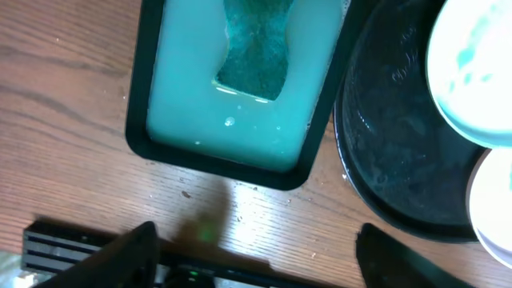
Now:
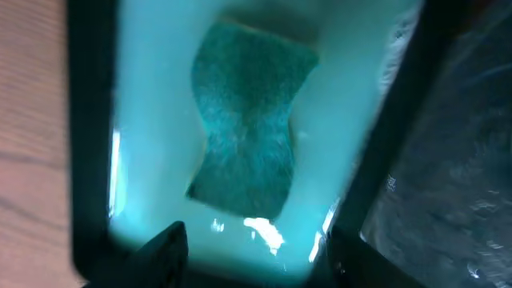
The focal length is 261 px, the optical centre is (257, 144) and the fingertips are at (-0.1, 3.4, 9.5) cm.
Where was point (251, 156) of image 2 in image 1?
[262, 47]
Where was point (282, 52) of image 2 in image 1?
out of view
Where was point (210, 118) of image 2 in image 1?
[234, 23]
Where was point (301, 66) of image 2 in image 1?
out of view
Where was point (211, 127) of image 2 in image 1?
[234, 30]
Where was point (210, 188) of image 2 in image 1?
[231, 73]
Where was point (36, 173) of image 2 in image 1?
[91, 79]
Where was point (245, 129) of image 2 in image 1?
[259, 26]
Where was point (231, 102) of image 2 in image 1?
[250, 7]
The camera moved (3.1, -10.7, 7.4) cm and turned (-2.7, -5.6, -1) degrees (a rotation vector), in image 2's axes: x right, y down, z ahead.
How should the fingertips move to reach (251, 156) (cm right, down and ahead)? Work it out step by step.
Same point in image 1: (262, 47)
Lens distortion: small
Without the rotation = (262, 47) rotated by (2.7, 5.6, 1) degrees = (290, 32)
Shift in y = 32 - 156 = -124 px
Pixels from centre = 32 - 144 = -112 px
Depth = (focal length * move down - pixels from centre * move ahead) / shift = (261 * (-10.7) - (-112) * 7.4) / (-124) = (-2792.7 - (-828.8)) / (-124) = -1963.9 / (-124) = 15.8 cm
Right of the camera = (x - centre x) * depth / focal length = (251 - 257) * 15.8 / 261 = -0.4 cm
Down from the camera = (y - centre y) * depth / focal length = (156 - 144) * 15.8 / 261 = 0.7 cm
Offset = (right, down, depth) - fingertips = (-0.4, 0.7, 15.8) - (-0.1, 3.4, 9.5) = (-0.3, -2.7, 6.3) cm
Between the fingers? no
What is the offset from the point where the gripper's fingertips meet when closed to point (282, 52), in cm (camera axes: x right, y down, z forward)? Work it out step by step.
Same point in image 1: out of view, so can't triangulate
Depth: about 14.5 cm
Right of the camera = (x - centre x) * depth / focal length = (282 - 257) * 14.5 / 261 = 1.4 cm
Down from the camera = (y - centre y) * depth / focal length = (52 - 144) * 14.5 / 261 = -5.1 cm
Offset = (right, down, depth) - fingertips = (1.4, -5.1, 14.5) - (-0.1, 3.4, 9.5) = (1.5, -8.5, 5.0) cm
Between the fingers? no
